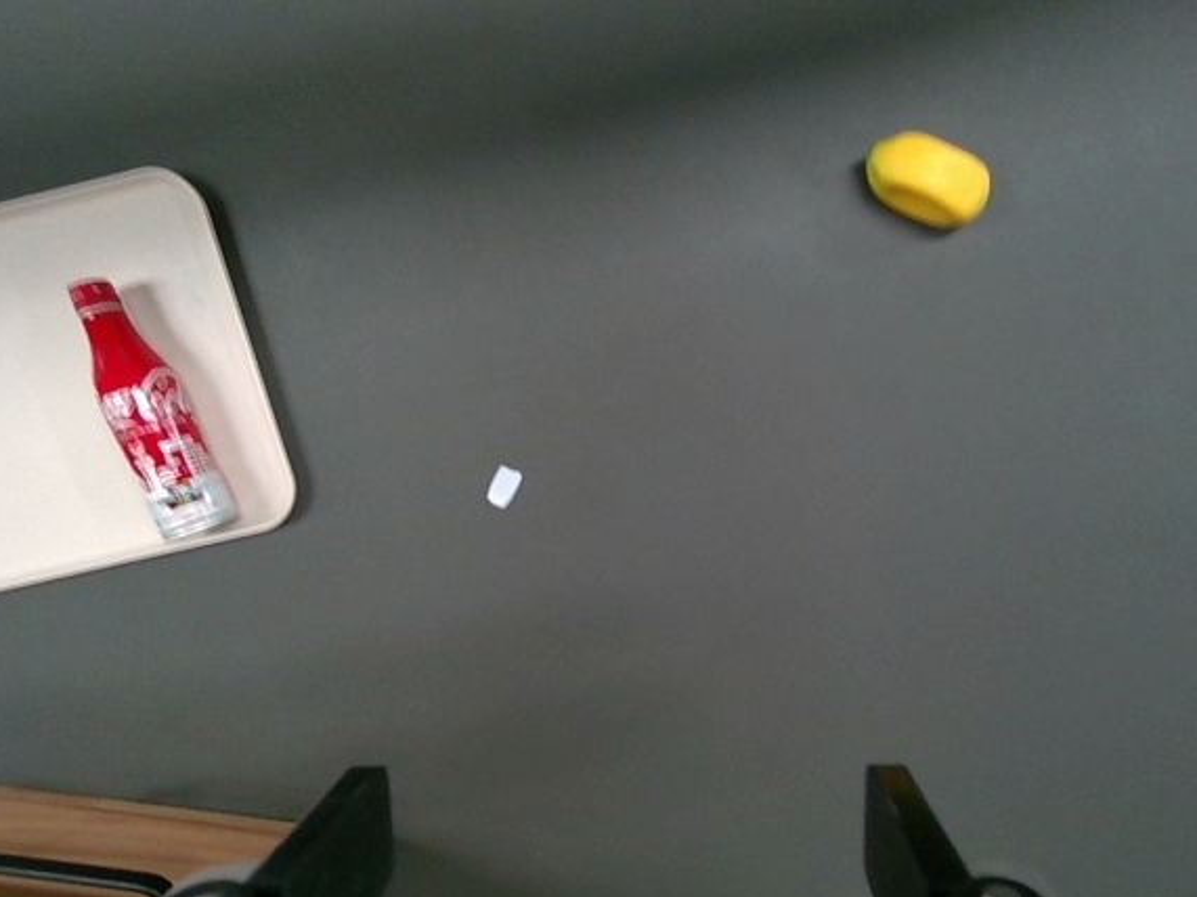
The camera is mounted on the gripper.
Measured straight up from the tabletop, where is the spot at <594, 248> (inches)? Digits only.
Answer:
0.0
